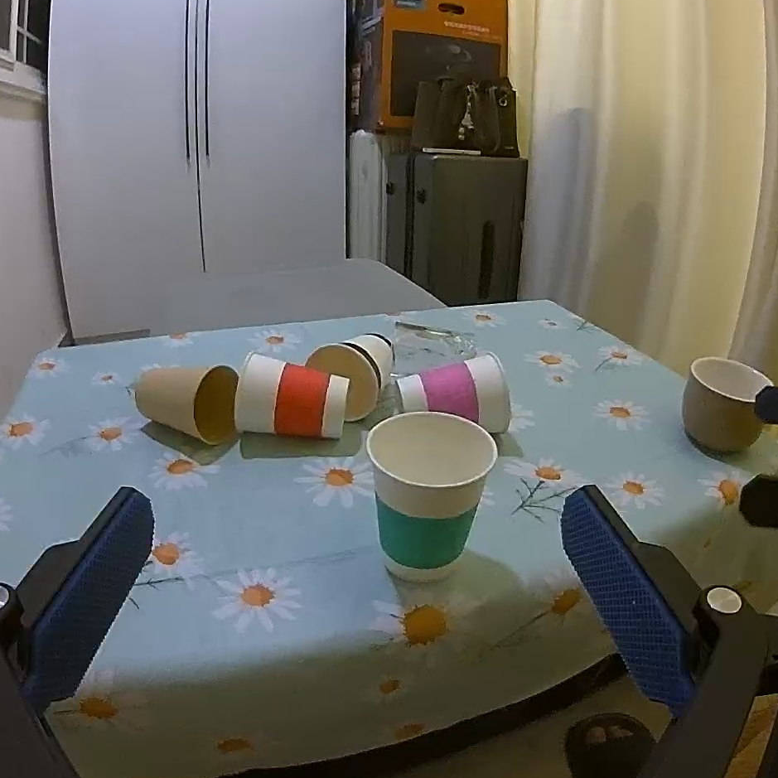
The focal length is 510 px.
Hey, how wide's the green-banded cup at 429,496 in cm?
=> 6.2 centimeters.
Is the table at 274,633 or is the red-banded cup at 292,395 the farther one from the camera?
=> The red-banded cup.
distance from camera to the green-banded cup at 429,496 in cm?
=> 25.9 centimeters.
